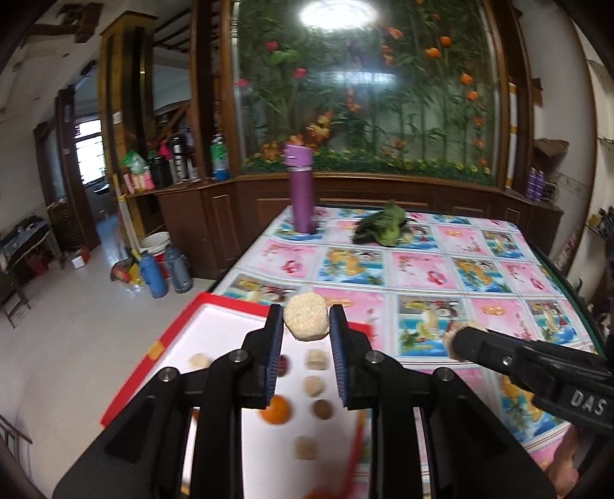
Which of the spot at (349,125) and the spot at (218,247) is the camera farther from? It would be the spot at (218,247).
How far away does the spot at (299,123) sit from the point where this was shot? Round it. 1.2 meters, roughly.
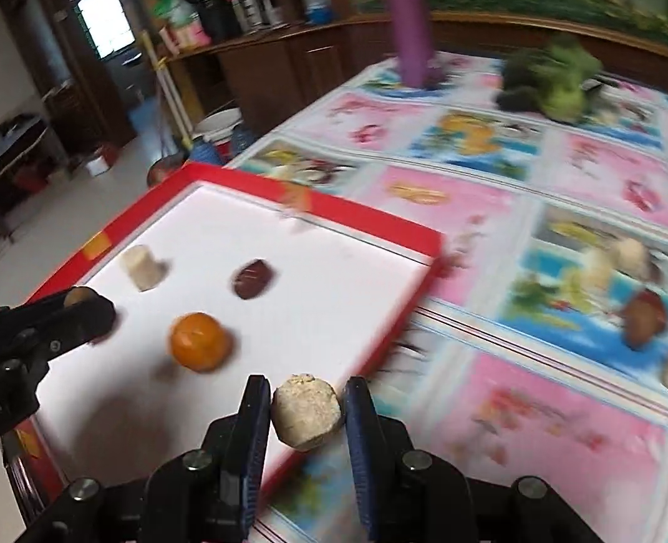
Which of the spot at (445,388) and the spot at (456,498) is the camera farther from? It would be the spot at (445,388).
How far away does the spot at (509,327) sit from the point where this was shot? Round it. 0.2 meters, roughly.
